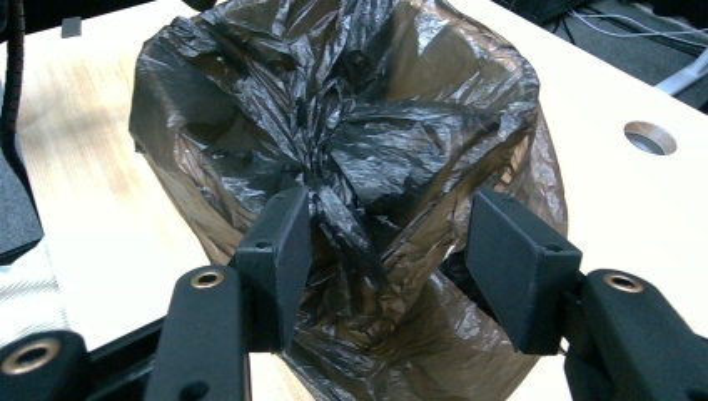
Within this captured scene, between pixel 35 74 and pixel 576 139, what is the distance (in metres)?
0.590

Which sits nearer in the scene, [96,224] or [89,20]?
[96,224]

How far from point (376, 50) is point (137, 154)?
24.6 cm

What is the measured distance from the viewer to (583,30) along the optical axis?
1.655 metres

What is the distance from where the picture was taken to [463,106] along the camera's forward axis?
0.165 meters

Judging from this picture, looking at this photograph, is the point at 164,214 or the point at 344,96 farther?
the point at 164,214

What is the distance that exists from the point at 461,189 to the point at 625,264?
0.220 m

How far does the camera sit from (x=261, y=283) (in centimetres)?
7.2

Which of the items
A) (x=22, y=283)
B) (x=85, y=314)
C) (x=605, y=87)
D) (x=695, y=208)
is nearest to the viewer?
(x=85, y=314)

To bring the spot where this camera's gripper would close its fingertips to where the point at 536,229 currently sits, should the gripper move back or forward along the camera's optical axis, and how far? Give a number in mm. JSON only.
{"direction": "back", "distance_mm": 34}

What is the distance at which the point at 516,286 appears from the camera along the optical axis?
0.258 feet

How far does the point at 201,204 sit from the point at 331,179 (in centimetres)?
6.1

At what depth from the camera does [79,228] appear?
0.292 meters

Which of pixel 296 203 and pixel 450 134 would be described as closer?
pixel 296 203

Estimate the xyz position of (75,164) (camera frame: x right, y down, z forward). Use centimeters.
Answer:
(-25.5, -3.2, 33.1)

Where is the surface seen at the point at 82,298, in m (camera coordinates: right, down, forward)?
(-0.194, 0.071, 0.258)

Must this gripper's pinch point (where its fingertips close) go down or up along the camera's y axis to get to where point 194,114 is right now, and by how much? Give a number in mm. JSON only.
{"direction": "up", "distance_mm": 46}

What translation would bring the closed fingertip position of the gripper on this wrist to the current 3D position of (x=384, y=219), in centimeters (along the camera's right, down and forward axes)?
(0.3, 0.1, 2.6)

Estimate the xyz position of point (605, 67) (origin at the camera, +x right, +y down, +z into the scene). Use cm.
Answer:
(30.7, -16.1, 43.9)

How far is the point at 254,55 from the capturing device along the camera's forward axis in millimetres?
224

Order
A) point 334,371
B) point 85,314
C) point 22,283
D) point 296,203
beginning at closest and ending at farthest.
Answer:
point 296,203 < point 334,371 < point 85,314 < point 22,283

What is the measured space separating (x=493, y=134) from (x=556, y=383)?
0.179 metres

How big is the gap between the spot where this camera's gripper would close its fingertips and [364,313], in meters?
0.046

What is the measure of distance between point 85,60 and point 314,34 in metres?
0.347

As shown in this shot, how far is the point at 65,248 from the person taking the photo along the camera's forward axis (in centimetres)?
28.1

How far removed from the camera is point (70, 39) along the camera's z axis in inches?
17.68

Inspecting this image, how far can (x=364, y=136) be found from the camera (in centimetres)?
15.1
